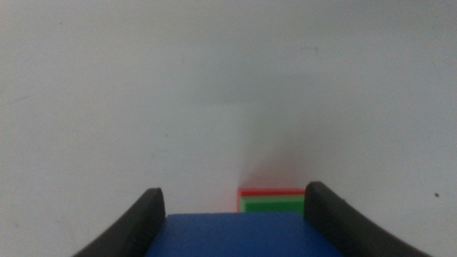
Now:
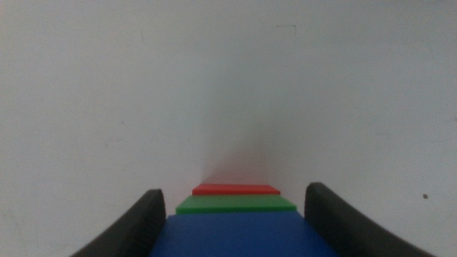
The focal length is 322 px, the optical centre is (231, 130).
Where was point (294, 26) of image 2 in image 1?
[315, 48]
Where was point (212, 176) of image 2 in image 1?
[248, 181]
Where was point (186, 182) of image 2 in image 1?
[225, 187]
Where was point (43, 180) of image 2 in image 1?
[94, 188]
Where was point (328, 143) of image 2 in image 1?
[349, 150]
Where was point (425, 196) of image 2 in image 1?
[436, 195]
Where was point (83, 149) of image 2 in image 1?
[131, 159]
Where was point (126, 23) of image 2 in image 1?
[166, 47]
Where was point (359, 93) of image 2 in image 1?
[375, 105]
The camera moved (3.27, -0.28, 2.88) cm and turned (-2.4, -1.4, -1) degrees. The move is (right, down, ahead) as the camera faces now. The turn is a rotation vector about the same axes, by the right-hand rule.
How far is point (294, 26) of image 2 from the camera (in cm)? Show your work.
Same point in image 1: (315, 48)
Lens distortion: small
Corrected for the turn = (315, 48) rotated by (2.4, 1.4, 1) degrees = (326, 34)
Disparity in x = 326 - 294 = 32 px
Pixels from centre = 326 - 231 = 95 px
Depth = (focal length * move right - pixels from centre * move ahead) / disparity = (322 * 3.27 - 95 * 2.88) / 32 = (1052.94 - 273.6) / 32 = 779.34 / 32 = 24.4 cm
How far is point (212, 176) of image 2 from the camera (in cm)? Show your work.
Same point in image 1: (248, 181)
Lens distortion: small
Corrected for the turn = (248, 181) rotated by (2.4, 1.4, 1) degrees = (255, 168)
Disparity in x = 255 - 212 = 43 px
Pixels from centre = 255 - 231 = 24 px
Depth = (focal length * move right - pixels from centre * move ahead) / disparity = (322 * 3.27 - 24 * 2.88) / 43 = (1052.94 - 69.12) / 43 = 983.82 / 43 = 22.9 cm
